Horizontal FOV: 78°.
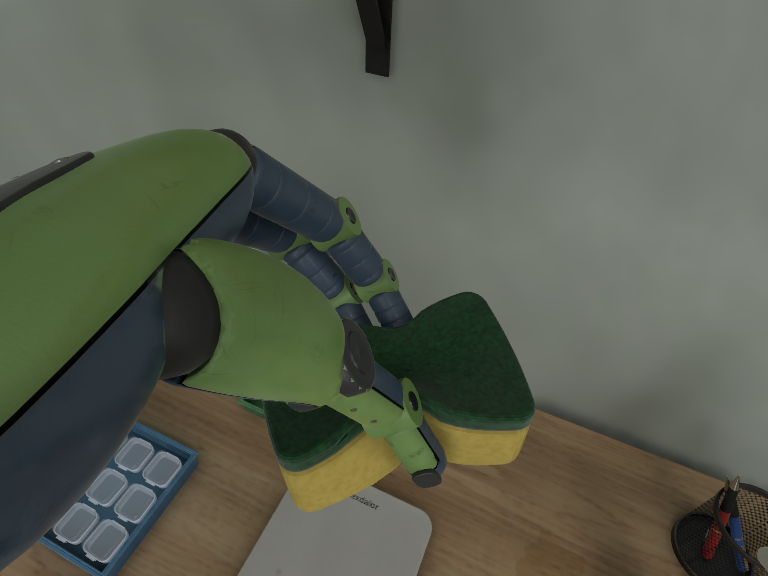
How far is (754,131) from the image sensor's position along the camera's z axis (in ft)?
1.173

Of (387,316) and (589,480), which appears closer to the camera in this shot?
(387,316)

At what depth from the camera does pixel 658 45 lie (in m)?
0.347

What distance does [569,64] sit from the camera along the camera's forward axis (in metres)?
0.379

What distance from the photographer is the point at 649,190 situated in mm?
418

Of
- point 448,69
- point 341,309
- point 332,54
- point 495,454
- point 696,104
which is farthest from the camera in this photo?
point 332,54

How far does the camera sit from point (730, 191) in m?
0.392

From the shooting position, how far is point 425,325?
191 millimetres

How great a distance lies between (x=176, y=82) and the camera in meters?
0.564

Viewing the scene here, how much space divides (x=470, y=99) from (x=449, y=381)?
33.2 cm

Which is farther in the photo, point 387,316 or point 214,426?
point 214,426

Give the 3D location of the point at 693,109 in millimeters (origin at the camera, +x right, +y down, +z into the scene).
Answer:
(237, -137, 364)

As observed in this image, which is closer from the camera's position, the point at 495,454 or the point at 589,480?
the point at 495,454

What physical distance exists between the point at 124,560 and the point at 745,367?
688mm

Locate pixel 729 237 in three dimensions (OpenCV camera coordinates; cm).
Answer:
(30.2, -4.4, 41.7)

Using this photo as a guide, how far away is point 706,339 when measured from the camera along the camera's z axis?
1.623ft

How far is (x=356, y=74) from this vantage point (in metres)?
0.461

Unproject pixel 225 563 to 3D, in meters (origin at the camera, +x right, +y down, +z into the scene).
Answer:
(-0.172, 0.299, 0.517)

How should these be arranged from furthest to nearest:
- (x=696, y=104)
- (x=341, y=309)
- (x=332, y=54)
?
(x=332, y=54), (x=696, y=104), (x=341, y=309)

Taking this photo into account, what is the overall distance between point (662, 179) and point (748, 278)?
12.8 cm

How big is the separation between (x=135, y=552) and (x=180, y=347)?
0.577 m

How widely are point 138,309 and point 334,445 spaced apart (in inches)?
4.12

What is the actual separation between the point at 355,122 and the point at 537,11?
202 millimetres
